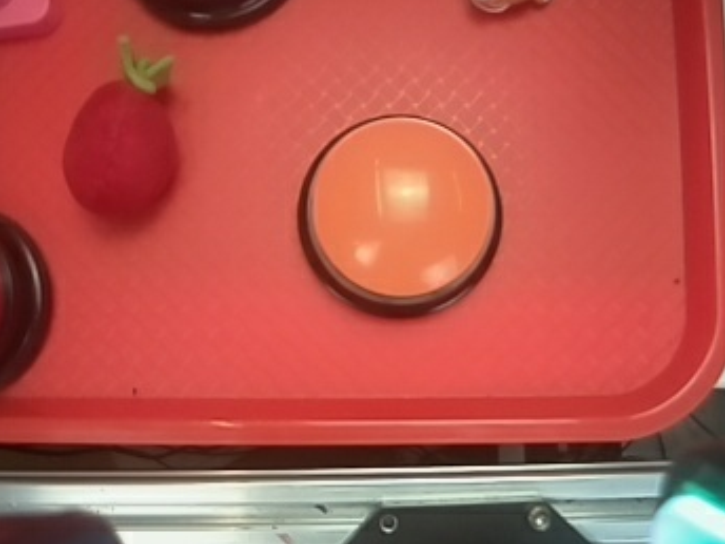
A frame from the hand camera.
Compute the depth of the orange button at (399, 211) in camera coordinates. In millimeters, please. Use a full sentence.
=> The depth of the orange button at (399, 211) is 276 millimeters.
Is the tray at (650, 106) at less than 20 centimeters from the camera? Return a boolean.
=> false
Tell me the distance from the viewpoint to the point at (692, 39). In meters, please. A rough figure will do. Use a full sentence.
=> The distance between the lens and the point at (692, 39) is 0.31 meters.
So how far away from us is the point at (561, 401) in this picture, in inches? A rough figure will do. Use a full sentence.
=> The depth of the point at (561, 401) is 12 inches.
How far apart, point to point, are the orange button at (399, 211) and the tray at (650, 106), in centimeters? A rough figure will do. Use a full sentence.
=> Between the orange button at (399, 211) and the tray at (650, 106), the distance is 14 centimeters.
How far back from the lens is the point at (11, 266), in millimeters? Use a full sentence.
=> In this image, the depth of the point at (11, 266) is roughly 294 millimeters.
